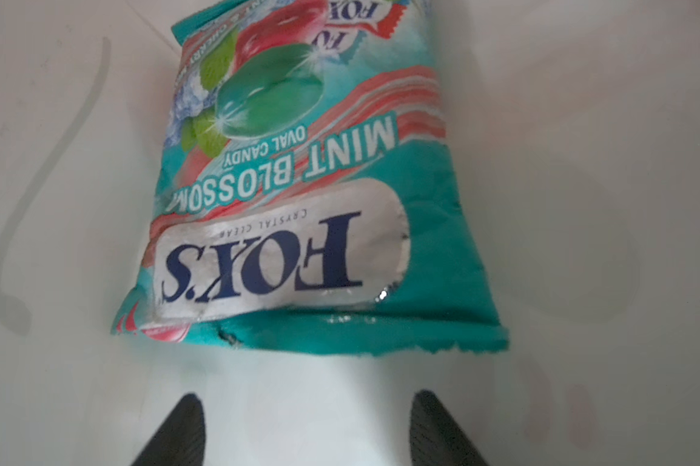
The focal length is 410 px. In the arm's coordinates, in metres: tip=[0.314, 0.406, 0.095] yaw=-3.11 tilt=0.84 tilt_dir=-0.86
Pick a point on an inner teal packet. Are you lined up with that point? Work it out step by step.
Inner teal packet: at (302, 174)
Going straight down, the gripper lands at: (414, 350)
Error right in the image ≈ -0.023 m
Error up in the image ≈ 0.060 m
Image right, in the arm's axes = (cos(yaw), sin(yaw)) = (cos(-3.11), sin(-3.11)) = (-1.000, -0.032)
Image up, in the arm's axes = (-sin(yaw), cos(yaw)) = (0.032, -1.000)
Move = error right × image right + error up × image up = -0.023 × (-1.000, -0.032) + 0.060 × (0.032, -1.000) = (0.025, -0.059) m
Goal = tip + move = (0.314, 0.406) + (0.025, -0.059) = (0.339, 0.347) m
Length of the move = √(0.025² + (-0.059)²) = 0.064 m
Lined up (within 0.02 m)? 0.064 ≥ 0.02, so no
